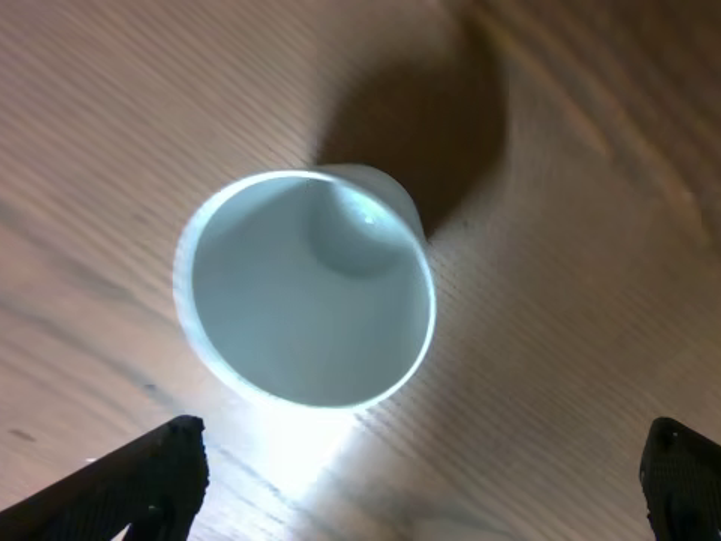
gripper lateral delta to the white cup @ column 304, row 292: 5 centimeters left
the white cup @ column 304, row 292 camera depth: 21 centimeters
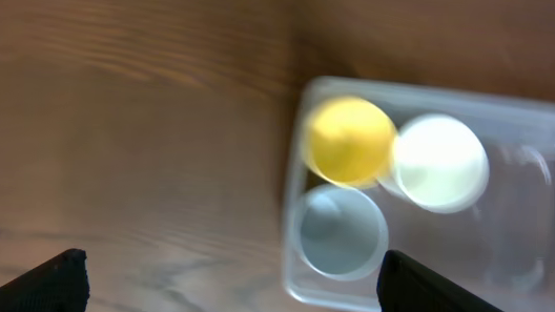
gripper lateral delta to the container @ column 489, row 245: 29 centimeters right
the container @ column 489, row 245 camera depth: 37 centimeters
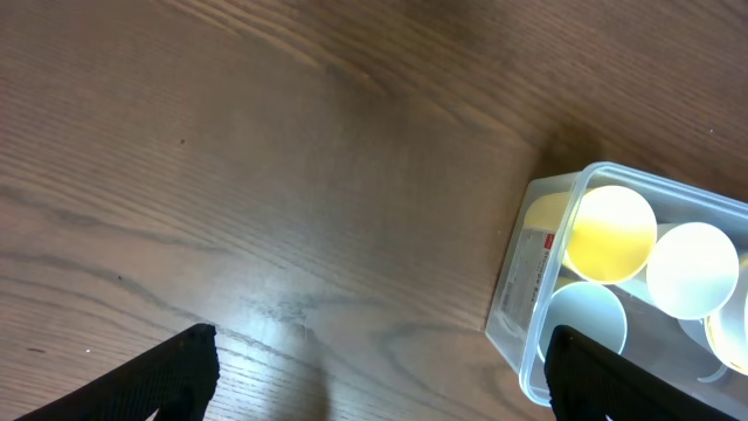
gripper lateral delta to the whitish cup @ column 692, row 267: 25 centimeters right
the container @ column 660, row 349 camera depth: 40 centimeters
